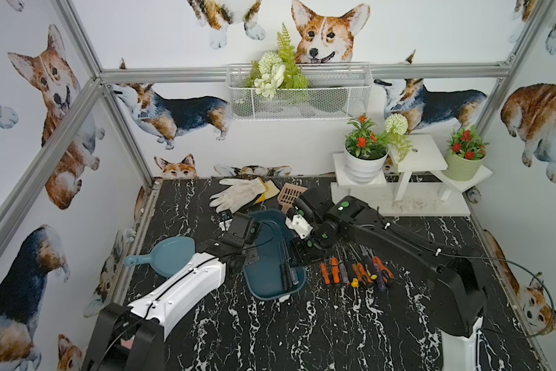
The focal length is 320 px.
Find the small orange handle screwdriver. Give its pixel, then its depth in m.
(362, 270), 0.967 m
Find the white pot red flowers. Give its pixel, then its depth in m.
(366, 150), 0.889 m
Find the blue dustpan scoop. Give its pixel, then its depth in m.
(163, 256), 1.029 m
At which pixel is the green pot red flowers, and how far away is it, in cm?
(464, 156), 93.9 cm
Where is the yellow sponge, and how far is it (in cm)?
(271, 189), 119.3 cm
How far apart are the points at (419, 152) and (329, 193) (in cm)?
34.0
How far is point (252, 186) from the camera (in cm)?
118.5
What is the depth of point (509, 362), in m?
0.820
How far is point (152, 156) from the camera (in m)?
1.200
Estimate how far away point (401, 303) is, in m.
0.920
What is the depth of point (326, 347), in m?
0.845
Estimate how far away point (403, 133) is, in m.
0.915
